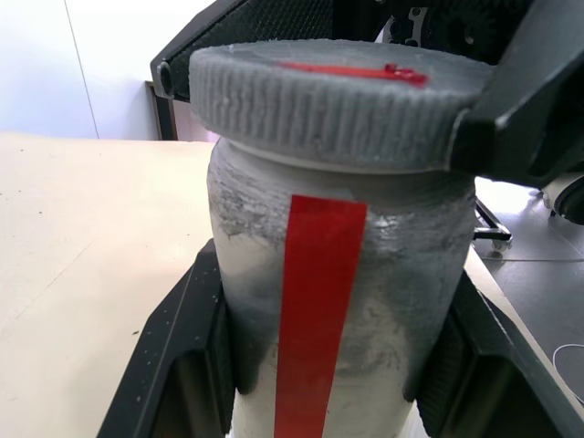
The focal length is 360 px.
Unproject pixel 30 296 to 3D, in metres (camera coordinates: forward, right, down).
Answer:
(0.250, -0.184, 0.053)

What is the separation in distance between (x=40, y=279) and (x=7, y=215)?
0.406ft

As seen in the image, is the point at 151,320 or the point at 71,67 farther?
the point at 71,67

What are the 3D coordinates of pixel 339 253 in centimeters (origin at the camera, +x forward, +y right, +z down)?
(5.3, 0.7, 0.5)

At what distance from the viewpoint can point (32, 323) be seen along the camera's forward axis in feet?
0.747

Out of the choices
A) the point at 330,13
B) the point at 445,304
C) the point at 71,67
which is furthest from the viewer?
the point at 71,67

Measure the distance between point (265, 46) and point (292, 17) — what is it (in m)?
0.018

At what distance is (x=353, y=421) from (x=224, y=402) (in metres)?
0.025

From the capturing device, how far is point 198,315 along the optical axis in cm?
6.0

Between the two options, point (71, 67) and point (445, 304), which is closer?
point (445, 304)

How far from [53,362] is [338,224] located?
0.223 metres

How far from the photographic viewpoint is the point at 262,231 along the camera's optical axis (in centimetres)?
5.4

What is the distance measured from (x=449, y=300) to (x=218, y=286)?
0.040 m

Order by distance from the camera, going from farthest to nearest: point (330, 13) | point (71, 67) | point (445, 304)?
point (71, 67) > point (330, 13) > point (445, 304)

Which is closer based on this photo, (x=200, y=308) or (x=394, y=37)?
(x=200, y=308)

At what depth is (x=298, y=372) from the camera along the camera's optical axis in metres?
0.061

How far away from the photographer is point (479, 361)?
0.055 metres

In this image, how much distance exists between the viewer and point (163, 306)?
0.063m

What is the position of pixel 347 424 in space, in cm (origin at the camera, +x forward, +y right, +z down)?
(6.7, 1.1, 3.9)

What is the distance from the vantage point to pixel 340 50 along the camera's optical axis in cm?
6.4

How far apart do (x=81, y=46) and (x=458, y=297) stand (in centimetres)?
97.8

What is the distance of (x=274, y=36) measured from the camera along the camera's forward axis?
75 mm

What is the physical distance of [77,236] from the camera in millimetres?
318
